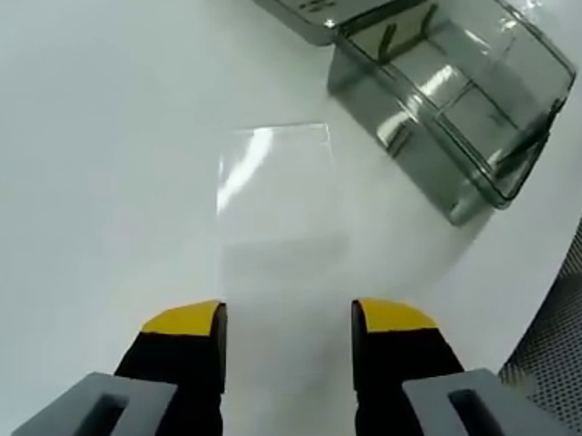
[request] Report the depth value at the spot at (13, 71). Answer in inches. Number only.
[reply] 6.5
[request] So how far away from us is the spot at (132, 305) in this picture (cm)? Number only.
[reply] 13.8
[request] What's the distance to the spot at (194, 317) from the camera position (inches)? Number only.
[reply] 3.8
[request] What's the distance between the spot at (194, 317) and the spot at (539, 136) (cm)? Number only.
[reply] 18.7
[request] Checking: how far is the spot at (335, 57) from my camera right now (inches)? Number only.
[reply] 5.9
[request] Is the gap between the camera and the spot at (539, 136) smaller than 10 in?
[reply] yes
